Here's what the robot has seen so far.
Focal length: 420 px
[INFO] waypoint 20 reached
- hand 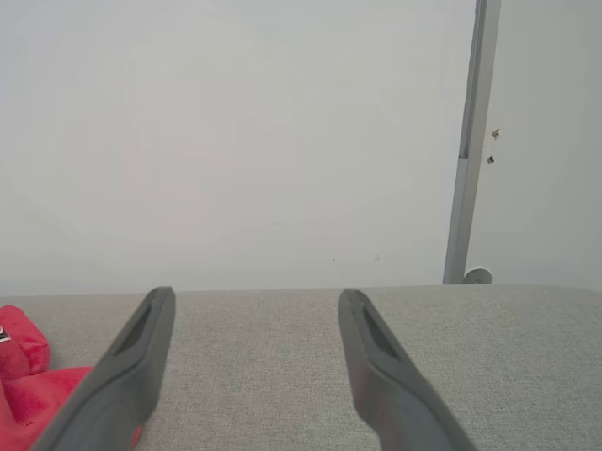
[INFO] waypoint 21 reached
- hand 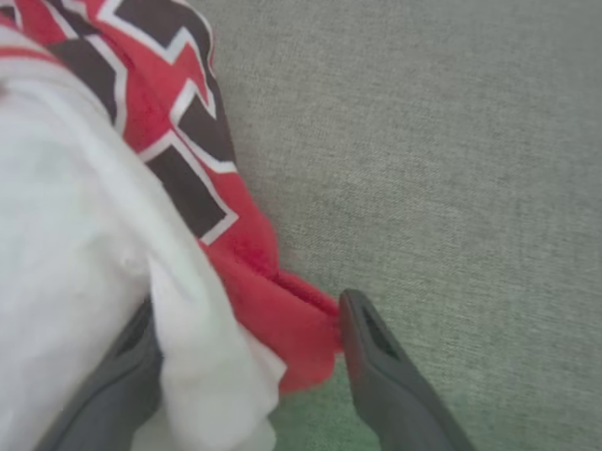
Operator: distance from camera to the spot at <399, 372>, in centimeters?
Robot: approximately 8.3 cm
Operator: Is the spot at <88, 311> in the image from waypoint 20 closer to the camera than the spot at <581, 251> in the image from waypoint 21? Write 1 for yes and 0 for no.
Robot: 0
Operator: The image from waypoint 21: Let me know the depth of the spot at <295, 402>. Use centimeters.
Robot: approximately 12.8 cm
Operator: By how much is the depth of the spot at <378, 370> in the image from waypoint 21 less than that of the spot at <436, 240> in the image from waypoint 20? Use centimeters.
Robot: 54.7 cm
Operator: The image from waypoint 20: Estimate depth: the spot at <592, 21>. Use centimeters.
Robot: approximately 57.8 cm
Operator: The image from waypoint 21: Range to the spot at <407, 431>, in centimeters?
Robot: approximately 7.4 cm
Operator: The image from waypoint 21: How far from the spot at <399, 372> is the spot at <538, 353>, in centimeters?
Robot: approximately 8.3 cm
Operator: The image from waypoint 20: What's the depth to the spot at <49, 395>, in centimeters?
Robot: approximately 24.1 cm
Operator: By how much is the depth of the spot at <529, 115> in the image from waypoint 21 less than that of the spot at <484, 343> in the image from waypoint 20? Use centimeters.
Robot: 18.2 cm
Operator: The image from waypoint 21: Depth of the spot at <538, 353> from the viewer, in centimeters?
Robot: approximately 14.3 cm
